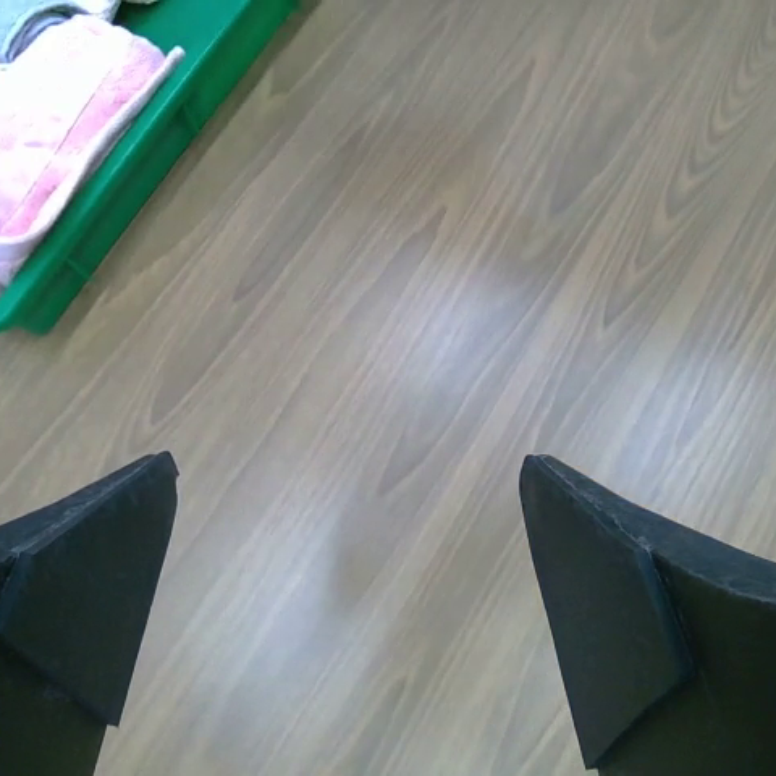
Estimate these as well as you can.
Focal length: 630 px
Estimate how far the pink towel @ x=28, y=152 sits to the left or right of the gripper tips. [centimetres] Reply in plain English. The sideways correction needed to align the end effector with the pink towel @ x=28, y=152 is 18.9 cm to the left.
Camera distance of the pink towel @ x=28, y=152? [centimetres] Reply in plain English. The camera is separated from the pink towel @ x=28, y=152 by 35.6 cm.
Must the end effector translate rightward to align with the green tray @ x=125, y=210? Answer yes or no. no
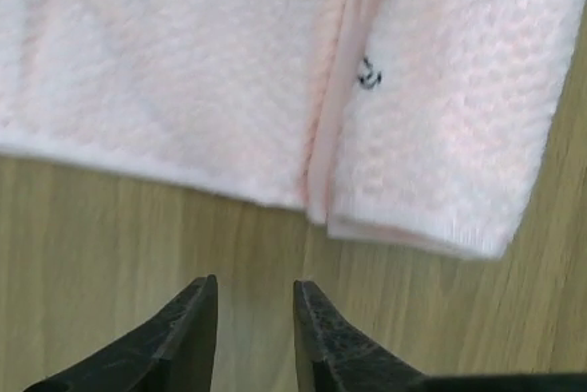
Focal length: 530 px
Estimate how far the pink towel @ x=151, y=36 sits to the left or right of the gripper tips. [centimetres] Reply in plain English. The sideways correction needed to align the end effector with the pink towel @ x=151, y=36 is 3.5 cm to the left.
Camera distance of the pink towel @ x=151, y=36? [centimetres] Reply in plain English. The camera is separated from the pink towel @ x=151, y=36 by 17.3 cm.
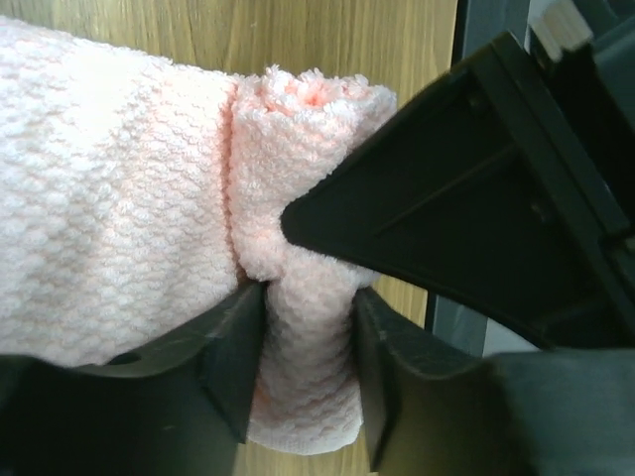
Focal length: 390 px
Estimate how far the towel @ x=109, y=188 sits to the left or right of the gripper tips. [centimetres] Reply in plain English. The sideways correction needed to align the end effector with the towel @ x=109, y=188 is 4.8 cm to the left.
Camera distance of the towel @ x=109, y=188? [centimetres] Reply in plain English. The camera is separated from the towel @ x=109, y=188 by 9.9 cm.
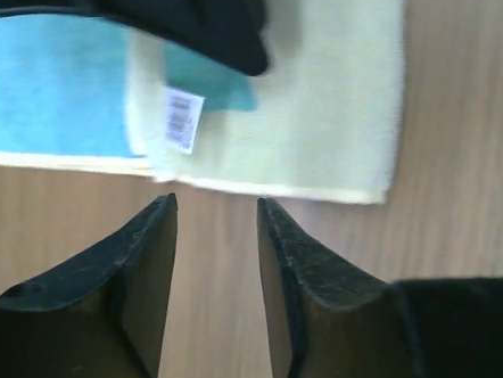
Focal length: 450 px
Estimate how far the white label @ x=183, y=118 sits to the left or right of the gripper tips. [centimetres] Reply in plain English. The sideways correction needed to align the end effector with the white label @ x=183, y=118 is 2.4 cm to the left.
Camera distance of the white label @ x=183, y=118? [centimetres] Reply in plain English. The camera is separated from the white label @ x=183, y=118 by 26.9 cm.
